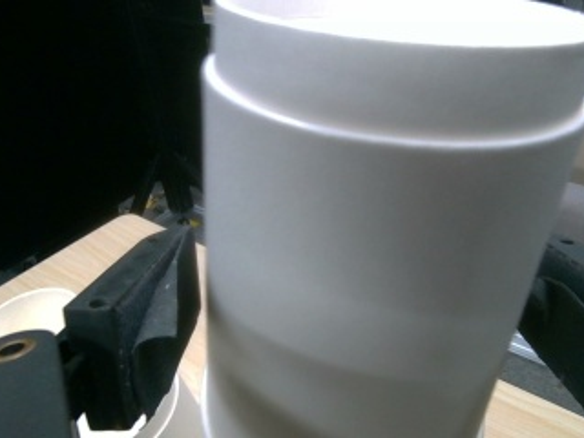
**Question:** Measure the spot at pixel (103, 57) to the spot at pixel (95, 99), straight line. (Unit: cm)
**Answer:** about 11.9 cm

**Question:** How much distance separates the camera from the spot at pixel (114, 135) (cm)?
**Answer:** about 129.6 cm

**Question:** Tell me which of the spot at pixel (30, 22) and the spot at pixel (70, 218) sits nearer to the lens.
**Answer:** the spot at pixel (30, 22)

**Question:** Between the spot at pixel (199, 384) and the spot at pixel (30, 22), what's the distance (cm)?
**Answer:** about 93.2 cm

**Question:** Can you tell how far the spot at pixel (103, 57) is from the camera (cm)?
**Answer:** about 114.9 cm

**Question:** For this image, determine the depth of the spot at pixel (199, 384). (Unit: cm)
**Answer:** about 45.2 cm

